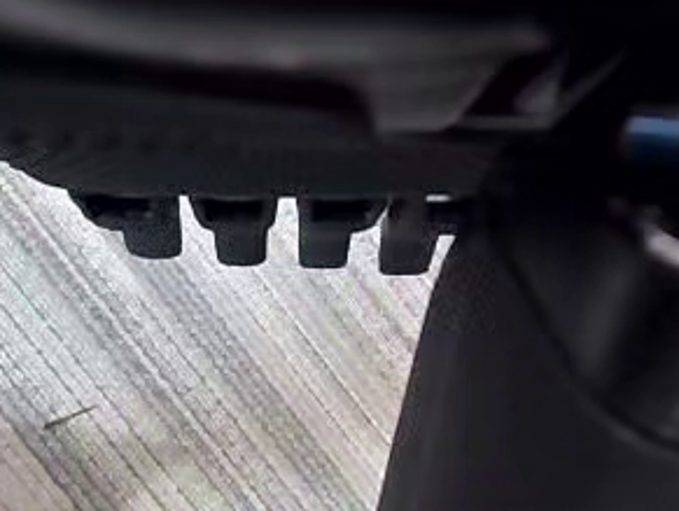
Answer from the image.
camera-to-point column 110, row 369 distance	0.445 m
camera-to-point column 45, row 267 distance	0.452 m
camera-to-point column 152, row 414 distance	0.445 m
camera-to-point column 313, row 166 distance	0.061 m
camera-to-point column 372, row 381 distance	0.518 m
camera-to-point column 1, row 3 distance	0.043 m
